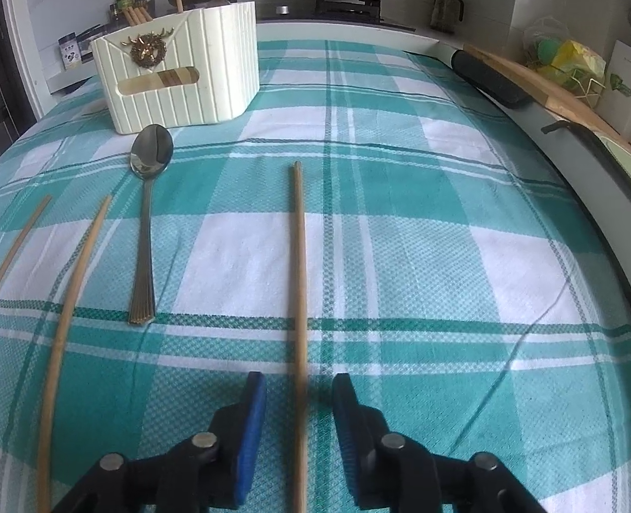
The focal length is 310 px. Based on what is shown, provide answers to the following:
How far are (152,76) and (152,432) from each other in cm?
30.7

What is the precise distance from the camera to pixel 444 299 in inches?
6.22

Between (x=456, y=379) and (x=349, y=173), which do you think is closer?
(x=456, y=379)

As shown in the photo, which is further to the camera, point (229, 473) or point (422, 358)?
point (422, 358)

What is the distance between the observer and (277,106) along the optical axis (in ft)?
1.04

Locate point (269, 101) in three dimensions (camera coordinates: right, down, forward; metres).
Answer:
(-0.050, -0.182, 0.327)

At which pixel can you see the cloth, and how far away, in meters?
[428, 252], 0.181 meters

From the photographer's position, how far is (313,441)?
0.11 metres

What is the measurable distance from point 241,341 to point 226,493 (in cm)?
8.7

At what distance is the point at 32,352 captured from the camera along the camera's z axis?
4.71 inches

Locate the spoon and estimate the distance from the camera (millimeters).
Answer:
[145, 231], 183 millimeters

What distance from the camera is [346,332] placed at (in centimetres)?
14.4

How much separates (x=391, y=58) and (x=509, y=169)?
16.11 inches

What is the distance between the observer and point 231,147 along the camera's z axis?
0.25 metres

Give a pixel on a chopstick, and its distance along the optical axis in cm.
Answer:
(299,302), 15.3 cm

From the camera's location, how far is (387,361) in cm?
13.5

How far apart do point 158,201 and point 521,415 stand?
0.27m

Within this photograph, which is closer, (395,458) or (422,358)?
(395,458)

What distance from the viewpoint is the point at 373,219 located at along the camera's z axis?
0.20m

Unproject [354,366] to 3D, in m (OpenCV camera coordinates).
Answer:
(0.018, 0.049, 0.133)

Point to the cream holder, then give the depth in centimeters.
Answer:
(186, 90), 25.7 centimeters
